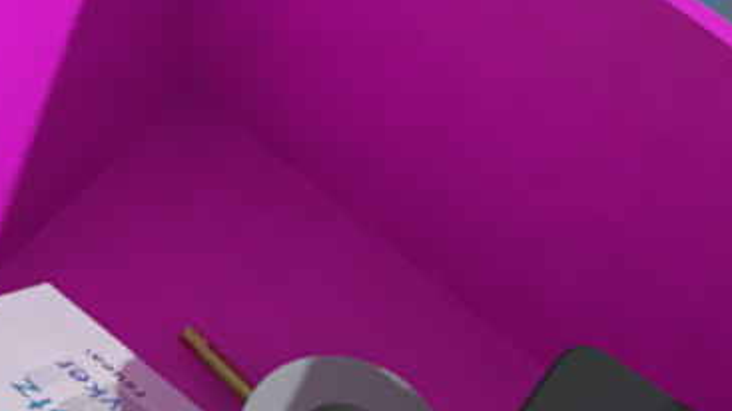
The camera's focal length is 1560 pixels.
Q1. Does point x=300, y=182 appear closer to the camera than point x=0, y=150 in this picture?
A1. no

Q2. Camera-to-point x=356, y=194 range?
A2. 58.6 centimetres

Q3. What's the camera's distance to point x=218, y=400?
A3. 56.1 centimetres

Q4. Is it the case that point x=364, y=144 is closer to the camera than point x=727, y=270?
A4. no

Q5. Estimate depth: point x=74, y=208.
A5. 58.9 centimetres

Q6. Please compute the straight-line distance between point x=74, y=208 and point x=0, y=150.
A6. 8.1 centimetres

